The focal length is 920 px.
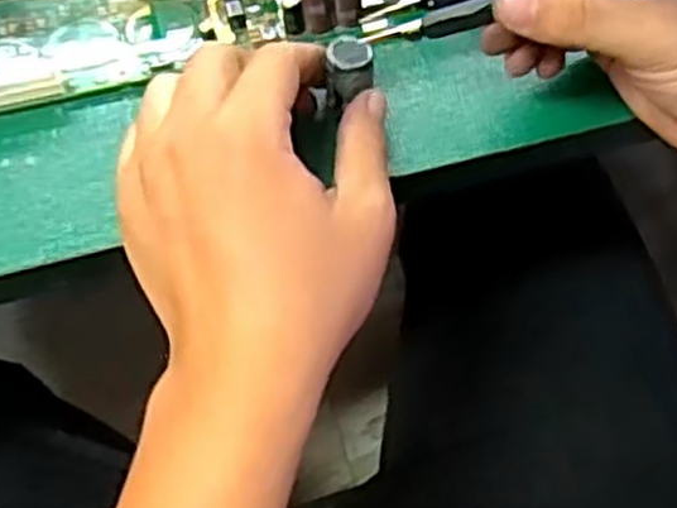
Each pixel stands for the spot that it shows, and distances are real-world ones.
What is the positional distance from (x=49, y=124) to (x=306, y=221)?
0.131m

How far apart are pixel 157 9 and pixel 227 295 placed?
0.519ft

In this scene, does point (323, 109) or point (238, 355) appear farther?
point (323, 109)

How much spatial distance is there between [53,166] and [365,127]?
0.119 m

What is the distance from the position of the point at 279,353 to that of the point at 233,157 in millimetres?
64

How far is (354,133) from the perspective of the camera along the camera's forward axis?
1.113 feet

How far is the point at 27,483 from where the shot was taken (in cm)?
52.5

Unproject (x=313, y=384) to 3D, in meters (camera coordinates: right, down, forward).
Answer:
(-0.007, 0.042, 0.304)

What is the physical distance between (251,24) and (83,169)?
9.0cm

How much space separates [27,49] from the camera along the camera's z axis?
1.282 feet

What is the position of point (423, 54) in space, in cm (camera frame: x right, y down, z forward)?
(3.7, -8.6, 39.0)

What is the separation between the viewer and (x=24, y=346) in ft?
2.197

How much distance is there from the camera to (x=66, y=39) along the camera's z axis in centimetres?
39.4

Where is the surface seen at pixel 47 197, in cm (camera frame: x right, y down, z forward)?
(-10.5, -2.2, 36.0)

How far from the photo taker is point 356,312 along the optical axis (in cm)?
31.4

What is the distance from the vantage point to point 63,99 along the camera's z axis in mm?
378

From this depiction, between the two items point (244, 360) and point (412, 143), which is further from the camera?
point (412, 143)

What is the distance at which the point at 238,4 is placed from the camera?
1.283 ft

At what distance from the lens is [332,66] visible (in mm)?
345

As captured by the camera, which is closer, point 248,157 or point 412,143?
point 248,157

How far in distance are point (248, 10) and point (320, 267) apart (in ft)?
0.485
